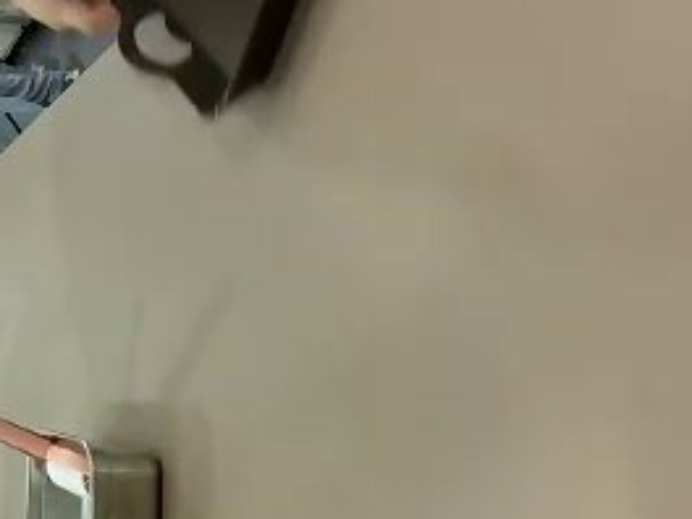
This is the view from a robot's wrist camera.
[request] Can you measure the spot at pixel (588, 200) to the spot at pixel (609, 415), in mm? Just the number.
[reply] 80
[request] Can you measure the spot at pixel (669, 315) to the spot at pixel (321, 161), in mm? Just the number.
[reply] 248
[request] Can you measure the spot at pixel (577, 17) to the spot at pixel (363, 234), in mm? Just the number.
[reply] 165
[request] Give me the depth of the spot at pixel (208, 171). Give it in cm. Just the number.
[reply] 64.1
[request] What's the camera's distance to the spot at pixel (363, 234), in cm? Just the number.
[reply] 47.8
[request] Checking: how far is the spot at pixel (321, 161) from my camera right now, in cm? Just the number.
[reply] 51.7
